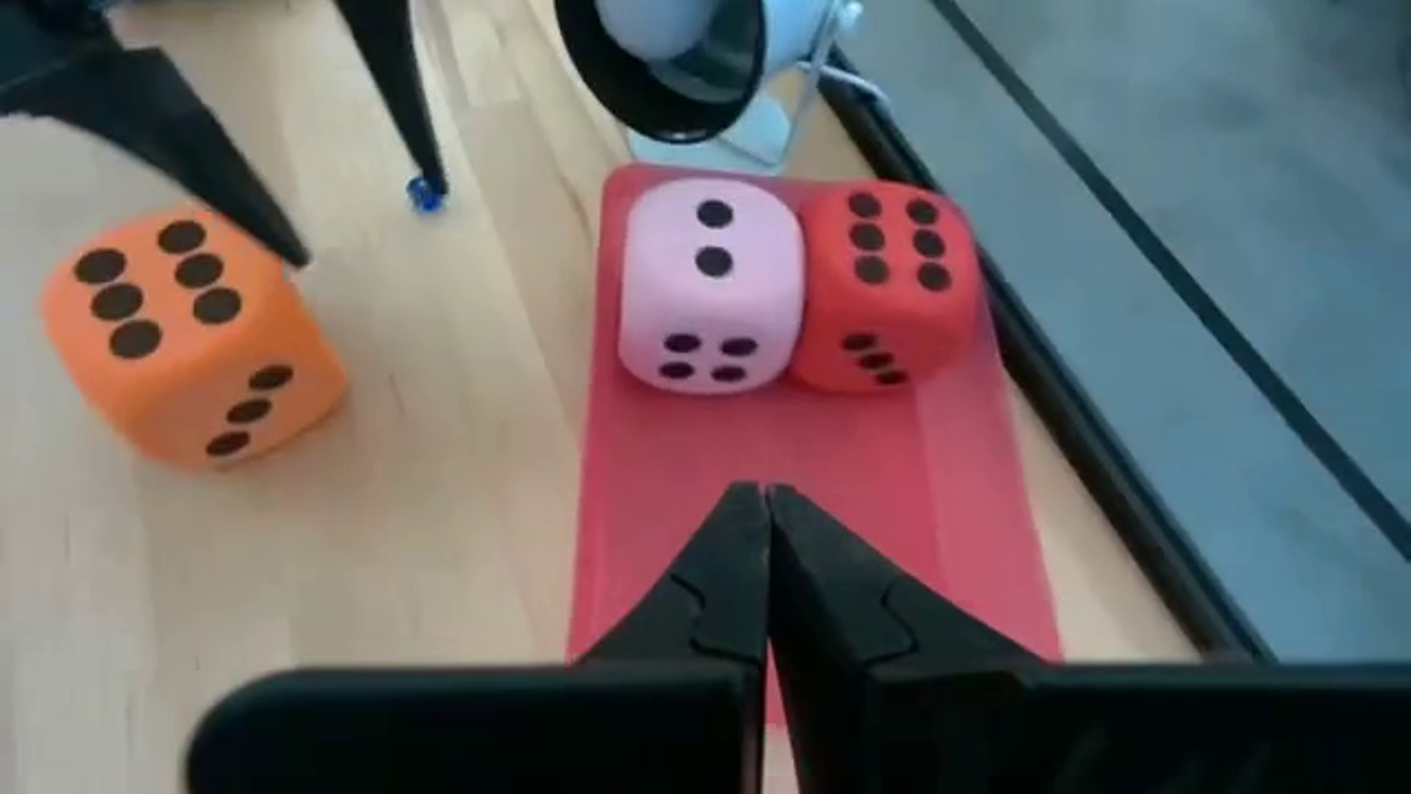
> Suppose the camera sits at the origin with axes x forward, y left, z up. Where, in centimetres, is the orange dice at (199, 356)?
(26.5, 18.7, 1.5)
